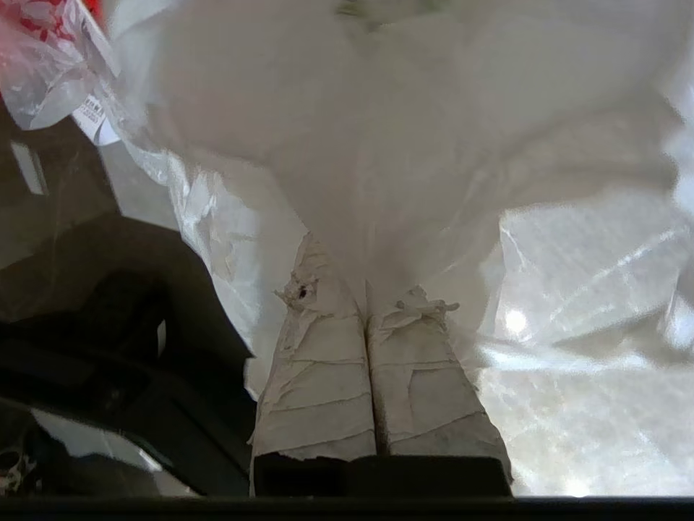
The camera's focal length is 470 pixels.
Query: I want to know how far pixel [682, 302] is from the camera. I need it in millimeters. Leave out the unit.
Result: 518
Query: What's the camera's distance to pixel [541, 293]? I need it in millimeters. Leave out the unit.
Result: 530
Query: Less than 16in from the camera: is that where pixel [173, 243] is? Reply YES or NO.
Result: NO.
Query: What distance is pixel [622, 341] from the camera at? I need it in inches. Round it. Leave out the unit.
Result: 22
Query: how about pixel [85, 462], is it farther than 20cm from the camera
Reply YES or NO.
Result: YES.
